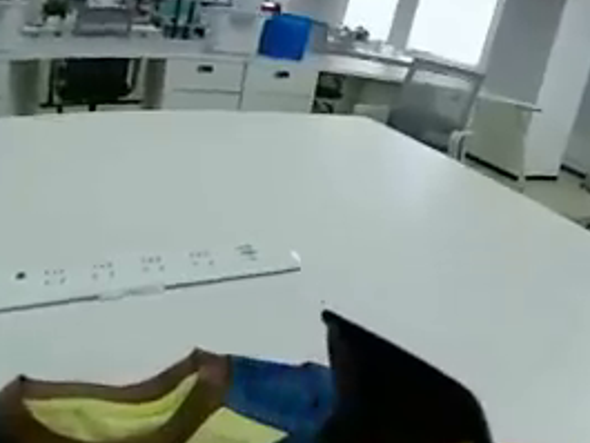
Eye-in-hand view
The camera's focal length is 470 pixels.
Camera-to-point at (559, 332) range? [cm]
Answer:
32.2 cm
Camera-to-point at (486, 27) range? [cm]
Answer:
460.0 cm
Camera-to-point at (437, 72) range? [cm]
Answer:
250.3 cm
